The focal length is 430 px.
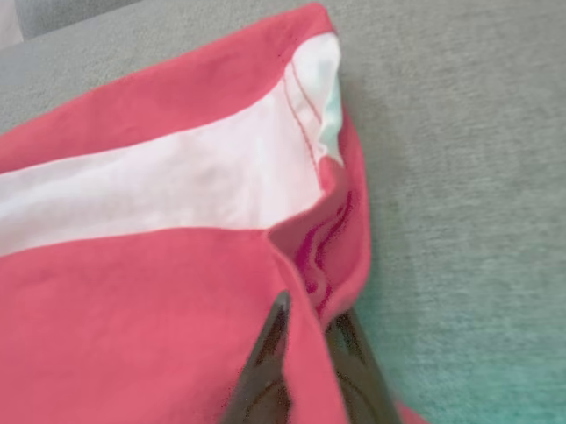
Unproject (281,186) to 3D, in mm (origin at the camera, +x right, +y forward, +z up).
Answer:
(0, 116, 7)

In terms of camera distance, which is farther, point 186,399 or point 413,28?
point 413,28

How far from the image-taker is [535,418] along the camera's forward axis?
7.9 centimetres

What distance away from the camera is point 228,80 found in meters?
0.14

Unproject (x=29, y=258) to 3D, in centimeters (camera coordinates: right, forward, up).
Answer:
(-7.2, 12.6, -1.4)

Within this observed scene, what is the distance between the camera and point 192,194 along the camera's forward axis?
0.410 feet

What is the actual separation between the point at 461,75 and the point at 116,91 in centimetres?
10.9

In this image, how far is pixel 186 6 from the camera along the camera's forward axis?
0.704 feet

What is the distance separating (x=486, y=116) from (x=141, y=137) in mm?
103

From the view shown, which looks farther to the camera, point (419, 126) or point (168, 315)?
point (419, 126)

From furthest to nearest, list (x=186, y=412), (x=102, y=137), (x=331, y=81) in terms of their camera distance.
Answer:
(x=102, y=137)
(x=331, y=81)
(x=186, y=412)

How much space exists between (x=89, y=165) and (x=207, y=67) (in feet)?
0.16

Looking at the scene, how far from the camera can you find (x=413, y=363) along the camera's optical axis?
3.56 inches

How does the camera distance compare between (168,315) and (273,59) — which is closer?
(168,315)

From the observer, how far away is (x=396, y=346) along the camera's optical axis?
94mm

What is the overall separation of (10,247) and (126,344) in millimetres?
53

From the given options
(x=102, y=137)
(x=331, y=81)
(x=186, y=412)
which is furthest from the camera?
(x=102, y=137)

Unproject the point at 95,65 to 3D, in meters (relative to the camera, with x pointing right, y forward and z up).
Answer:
(-0.081, 0.200, 0.063)

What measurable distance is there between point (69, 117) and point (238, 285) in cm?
8.7

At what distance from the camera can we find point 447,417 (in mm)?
83

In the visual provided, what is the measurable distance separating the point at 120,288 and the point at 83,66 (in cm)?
13.0

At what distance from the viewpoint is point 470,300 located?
95 millimetres

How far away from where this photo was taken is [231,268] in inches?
4.26
